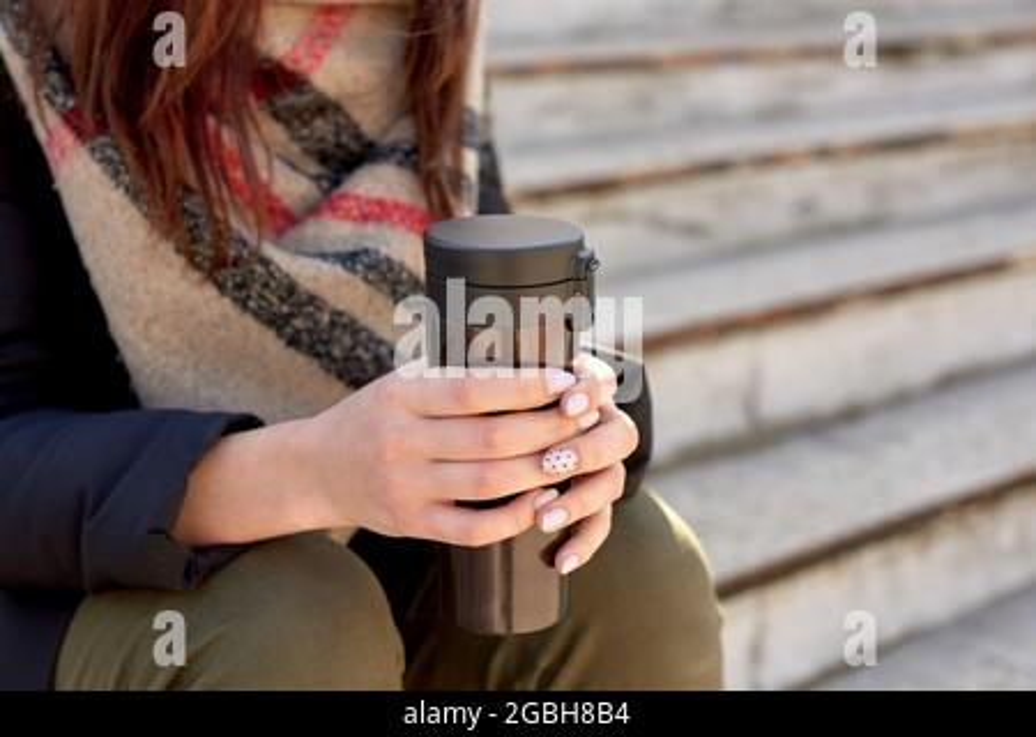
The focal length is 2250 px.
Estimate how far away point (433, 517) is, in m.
1.071
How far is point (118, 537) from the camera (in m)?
1.112
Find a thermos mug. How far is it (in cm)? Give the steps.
Position in the image: (512, 284)
Endpoints: (503, 634), (507, 215)
Apparent span = √((507 − 503)² + (634 − 215)²) = 419 px
Physical span ≈ 19.4 cm
Depth = focal length × physical span / apparent span = 2250 × 19.4 / 419 = 104.2 cm
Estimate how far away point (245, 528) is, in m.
1.139
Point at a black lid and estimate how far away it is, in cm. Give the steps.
Position in the image: (505, 249)
Endpoints: (424, 249), (588, 252)
Apparent span = √((588 − 424)² + (252 − 249)²) = 164 px
Physical span ≈ 7.5 cm
Depth = focal length × physical span / apparent span = 2250 × 7.5 / 164 = 102.9 cm
